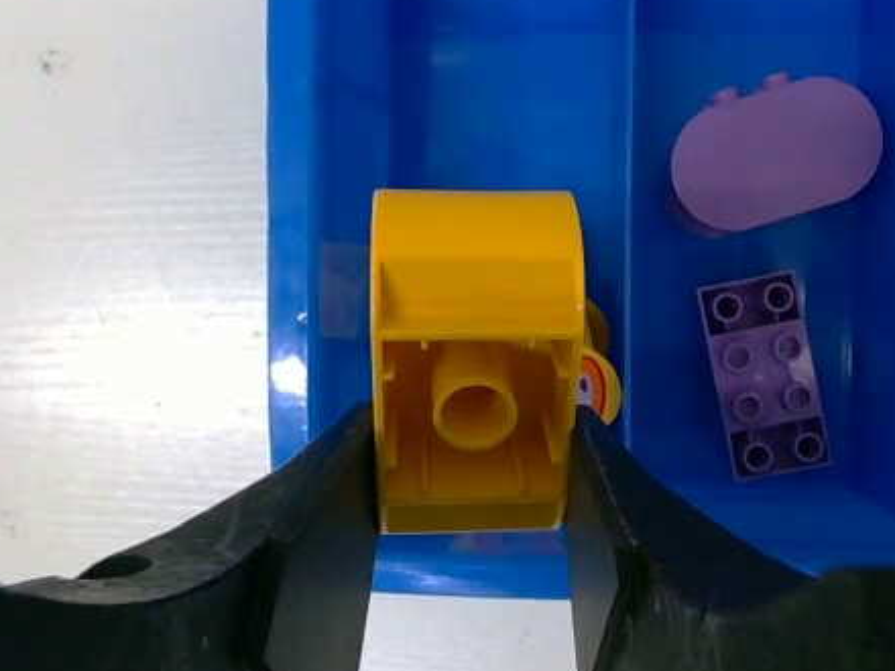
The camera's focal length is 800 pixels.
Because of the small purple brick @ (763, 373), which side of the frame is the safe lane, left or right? Left
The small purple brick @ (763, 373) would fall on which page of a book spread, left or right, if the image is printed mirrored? Left
